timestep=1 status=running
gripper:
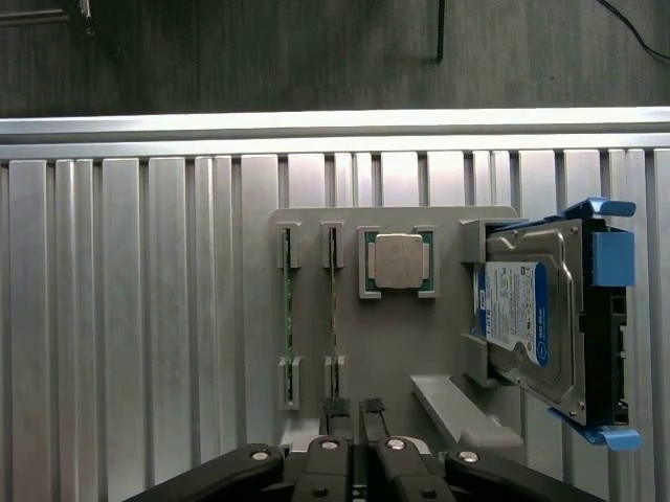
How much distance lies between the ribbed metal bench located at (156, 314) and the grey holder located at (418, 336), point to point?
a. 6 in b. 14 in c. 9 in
c
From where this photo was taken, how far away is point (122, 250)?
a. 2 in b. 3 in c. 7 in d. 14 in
d
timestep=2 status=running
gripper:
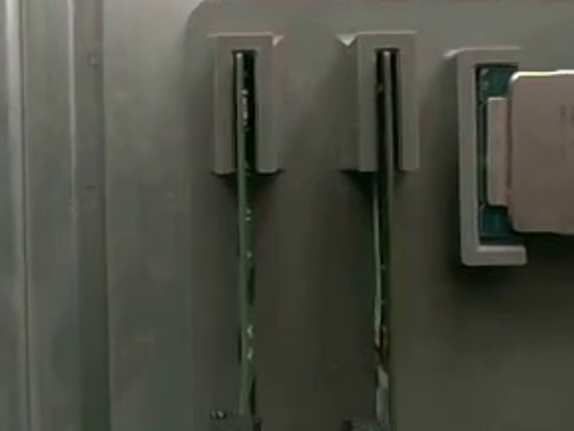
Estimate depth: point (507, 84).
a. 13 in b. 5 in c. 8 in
c
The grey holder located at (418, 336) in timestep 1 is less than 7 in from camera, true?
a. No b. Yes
a
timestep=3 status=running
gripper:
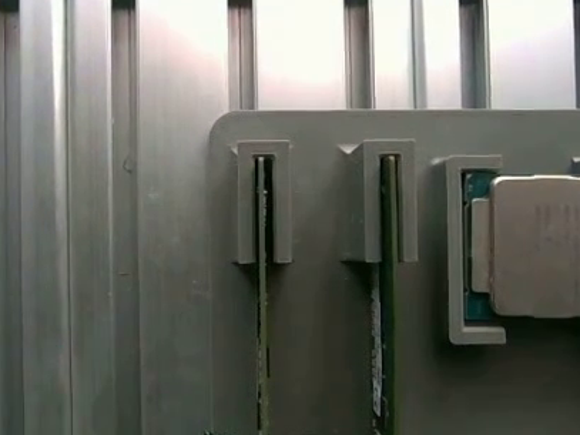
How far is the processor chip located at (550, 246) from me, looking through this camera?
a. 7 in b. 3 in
a
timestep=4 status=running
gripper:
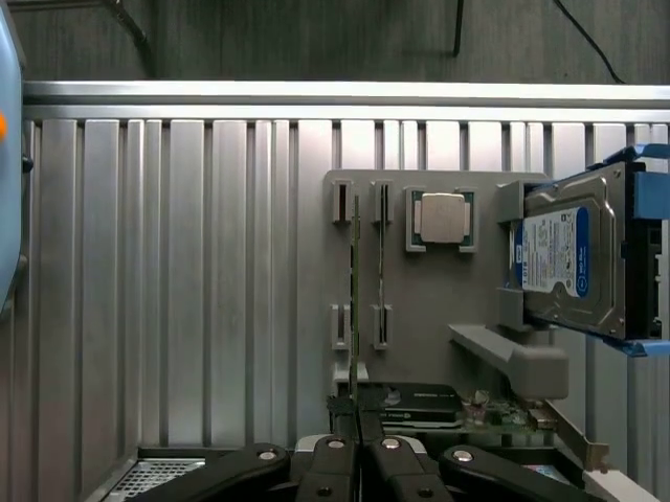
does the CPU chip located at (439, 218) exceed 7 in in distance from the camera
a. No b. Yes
b
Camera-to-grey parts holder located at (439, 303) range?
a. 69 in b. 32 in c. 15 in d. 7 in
c
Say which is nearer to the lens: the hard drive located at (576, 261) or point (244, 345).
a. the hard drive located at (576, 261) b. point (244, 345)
a
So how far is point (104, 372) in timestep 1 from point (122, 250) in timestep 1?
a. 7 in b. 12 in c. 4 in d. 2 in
c
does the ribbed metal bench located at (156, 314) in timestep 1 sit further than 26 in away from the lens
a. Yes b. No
b
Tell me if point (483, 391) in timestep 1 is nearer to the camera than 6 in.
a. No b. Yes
a
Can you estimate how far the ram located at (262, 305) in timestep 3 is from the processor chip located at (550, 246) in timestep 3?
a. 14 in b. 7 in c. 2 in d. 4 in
d
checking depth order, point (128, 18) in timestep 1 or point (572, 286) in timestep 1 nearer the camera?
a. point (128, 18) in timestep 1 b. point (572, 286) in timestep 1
b
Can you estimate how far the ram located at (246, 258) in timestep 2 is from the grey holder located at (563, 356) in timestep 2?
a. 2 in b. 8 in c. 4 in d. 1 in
c
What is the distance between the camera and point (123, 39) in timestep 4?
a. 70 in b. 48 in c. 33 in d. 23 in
b
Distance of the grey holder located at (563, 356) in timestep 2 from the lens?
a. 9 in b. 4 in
a
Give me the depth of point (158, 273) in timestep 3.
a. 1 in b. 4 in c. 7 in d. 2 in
c
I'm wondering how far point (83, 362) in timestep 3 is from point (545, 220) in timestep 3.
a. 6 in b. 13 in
a
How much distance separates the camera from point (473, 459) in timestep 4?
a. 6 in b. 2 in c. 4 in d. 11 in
c
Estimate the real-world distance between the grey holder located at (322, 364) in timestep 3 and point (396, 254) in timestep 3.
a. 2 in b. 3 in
a
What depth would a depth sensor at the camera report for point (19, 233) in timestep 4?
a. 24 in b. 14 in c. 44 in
b
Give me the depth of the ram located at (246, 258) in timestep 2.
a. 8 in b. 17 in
a
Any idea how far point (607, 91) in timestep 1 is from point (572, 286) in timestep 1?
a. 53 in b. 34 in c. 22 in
a
